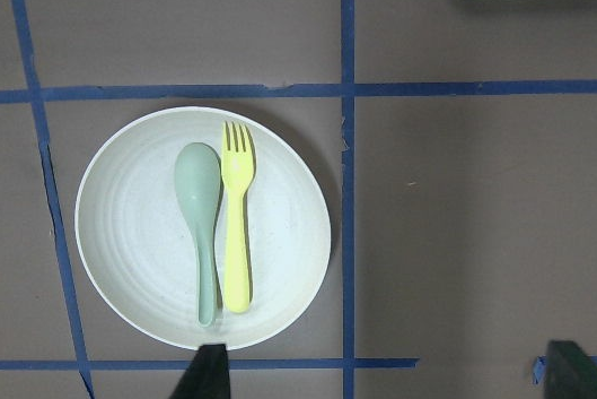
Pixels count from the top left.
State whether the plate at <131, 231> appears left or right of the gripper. left
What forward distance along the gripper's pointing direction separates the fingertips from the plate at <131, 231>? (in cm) approx. 27.0 centimetres
